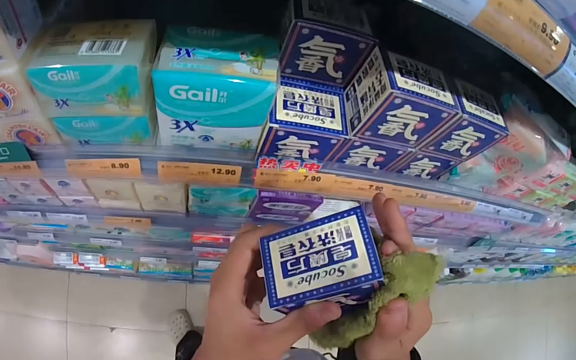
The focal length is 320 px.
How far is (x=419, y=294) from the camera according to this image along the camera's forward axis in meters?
0.181

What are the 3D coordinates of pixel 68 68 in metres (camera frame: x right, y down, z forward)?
(-0.159, -0.092, 0.187)

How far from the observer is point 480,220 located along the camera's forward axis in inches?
22.78

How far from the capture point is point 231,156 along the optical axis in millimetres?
331

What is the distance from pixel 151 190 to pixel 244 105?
0.261 m

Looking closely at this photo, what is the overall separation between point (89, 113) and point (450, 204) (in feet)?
1.487

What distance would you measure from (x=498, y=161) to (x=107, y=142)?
45.3 centimetres

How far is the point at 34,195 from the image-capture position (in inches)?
16.43

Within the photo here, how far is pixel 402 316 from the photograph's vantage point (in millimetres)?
194

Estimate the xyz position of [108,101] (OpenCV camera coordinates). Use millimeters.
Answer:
(-144, -70, 227)

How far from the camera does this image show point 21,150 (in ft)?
0.863

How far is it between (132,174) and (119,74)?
0.146 m

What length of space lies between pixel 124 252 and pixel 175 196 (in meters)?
0.642

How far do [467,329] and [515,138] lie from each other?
2167 millimetres

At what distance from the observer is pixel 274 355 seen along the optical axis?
8.02 inches

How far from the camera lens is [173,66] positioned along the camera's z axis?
225 millimetres

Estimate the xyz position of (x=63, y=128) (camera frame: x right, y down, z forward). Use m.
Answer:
(-0.213, -0.059, 0.250)

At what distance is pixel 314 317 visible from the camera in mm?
202
